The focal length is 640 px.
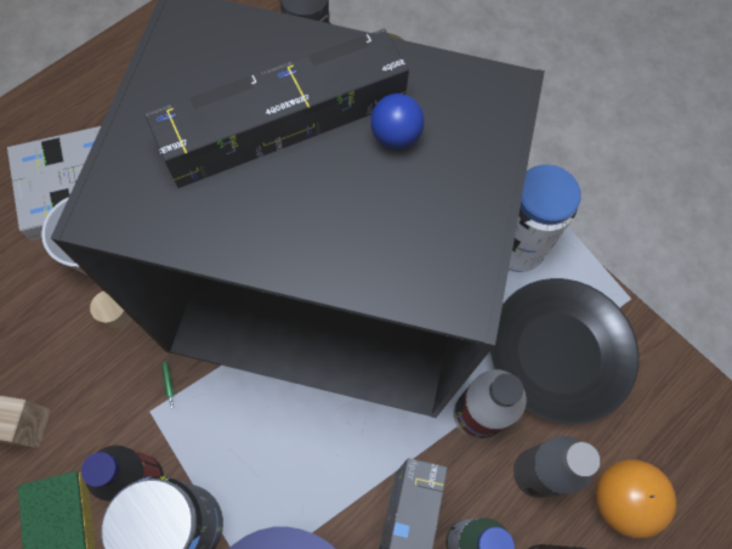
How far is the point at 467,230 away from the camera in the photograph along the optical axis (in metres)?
0.47

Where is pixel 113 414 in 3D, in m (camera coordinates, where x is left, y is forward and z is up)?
(0.283, 0.720, -0.157)

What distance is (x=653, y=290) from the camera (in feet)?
5.51

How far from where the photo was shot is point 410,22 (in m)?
1.98

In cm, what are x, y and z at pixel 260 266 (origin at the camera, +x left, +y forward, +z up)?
(7.5, 45.7, 0.5)

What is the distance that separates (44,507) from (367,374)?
36.2 cm

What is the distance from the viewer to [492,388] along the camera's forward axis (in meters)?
0.60

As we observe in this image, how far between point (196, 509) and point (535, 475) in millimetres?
327

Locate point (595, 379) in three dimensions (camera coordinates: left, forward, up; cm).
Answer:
(-26.9, 74.5, -12.3)

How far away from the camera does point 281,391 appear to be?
28.93 inches

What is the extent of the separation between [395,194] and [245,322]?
0.34 metres

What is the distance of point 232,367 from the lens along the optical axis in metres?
0.74

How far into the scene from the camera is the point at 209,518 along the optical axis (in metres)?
0.61

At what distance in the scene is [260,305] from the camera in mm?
766

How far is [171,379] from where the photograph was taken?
731 mm

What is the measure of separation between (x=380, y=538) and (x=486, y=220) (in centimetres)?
38.9
